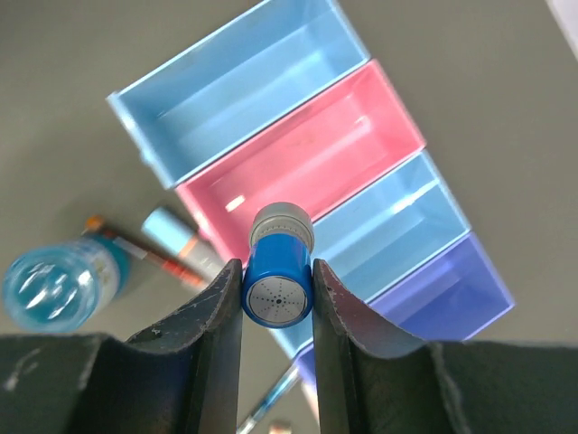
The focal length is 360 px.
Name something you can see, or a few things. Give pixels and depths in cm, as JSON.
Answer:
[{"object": "small blue-white bottle", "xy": [278, 272], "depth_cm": 12.6}, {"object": "light blue bin", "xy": [235, 99], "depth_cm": 31.3}]

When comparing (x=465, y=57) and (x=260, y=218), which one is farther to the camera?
(x=465, y=57)

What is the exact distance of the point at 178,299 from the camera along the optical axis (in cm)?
32.8

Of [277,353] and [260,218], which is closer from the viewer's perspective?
[260,218]

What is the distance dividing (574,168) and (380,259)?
21.8 cm

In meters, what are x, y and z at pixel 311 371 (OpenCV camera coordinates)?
(0.017, 0.116, 0.272)

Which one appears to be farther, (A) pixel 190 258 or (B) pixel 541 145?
(B) pixel 541 145

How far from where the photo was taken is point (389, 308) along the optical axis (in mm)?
342

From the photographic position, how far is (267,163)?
1.052ft

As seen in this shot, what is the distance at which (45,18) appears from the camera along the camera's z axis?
11.61 inches

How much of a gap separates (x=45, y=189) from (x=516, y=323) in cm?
46.9

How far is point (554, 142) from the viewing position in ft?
1.124

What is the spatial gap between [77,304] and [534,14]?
46.4 cm

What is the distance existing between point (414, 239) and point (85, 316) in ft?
0.902

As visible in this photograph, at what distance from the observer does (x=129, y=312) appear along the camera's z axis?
0.325 metres

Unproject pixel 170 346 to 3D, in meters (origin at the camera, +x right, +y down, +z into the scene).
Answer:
(-0.022, 0.024, 0.066)

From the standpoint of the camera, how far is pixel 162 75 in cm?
24.8

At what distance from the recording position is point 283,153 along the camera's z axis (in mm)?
321
